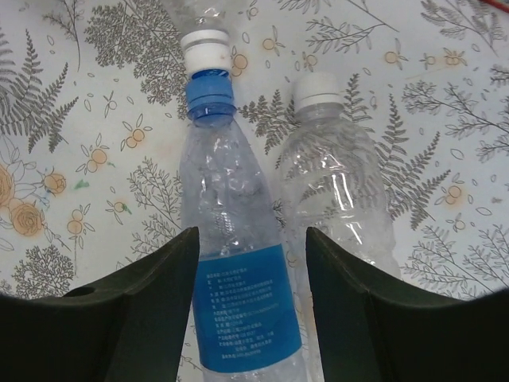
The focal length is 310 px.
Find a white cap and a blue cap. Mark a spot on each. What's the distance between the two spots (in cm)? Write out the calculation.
White cap: at (315, 87), depth ≈ 19.1 cm
Blue cap: at (207, 89), depth ≈ 19.5 cm
Gap in the image plane ≈ 6.6 cm
Depth gap = 19.5 - 19.1 = 0.4 cm
Total distance = √(gap in the image plane² + depth gap²) = √(6.6² + 0.4²) = 6.6 cm
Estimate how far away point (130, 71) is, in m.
0.24
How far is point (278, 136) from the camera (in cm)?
23.1
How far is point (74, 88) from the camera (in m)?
0.24
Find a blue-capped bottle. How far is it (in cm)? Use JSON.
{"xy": [248, 334], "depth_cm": 17.0}
